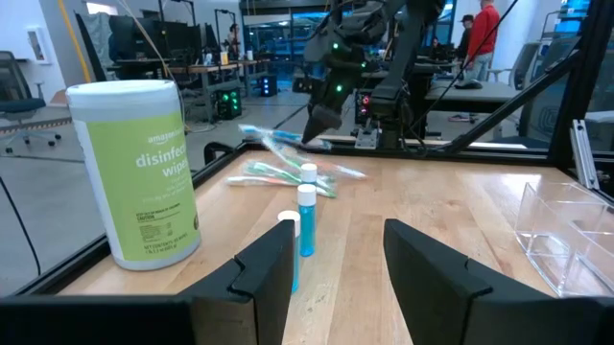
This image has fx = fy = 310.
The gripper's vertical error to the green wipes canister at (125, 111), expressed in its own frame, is 1 cm up.
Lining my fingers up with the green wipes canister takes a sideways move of 20 cm left.
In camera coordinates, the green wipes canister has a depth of 31 cm.
